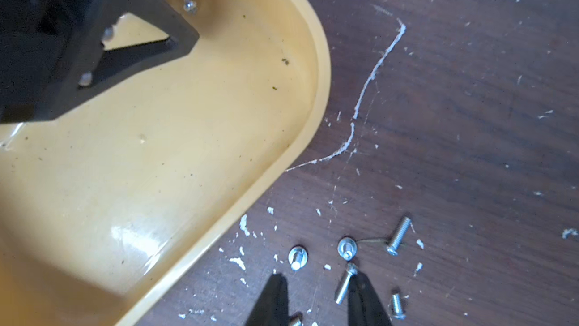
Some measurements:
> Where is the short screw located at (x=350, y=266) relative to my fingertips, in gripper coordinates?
23 mm right, then 72 mm down, then 71 mm forward
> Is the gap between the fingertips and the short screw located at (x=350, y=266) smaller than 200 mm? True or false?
true
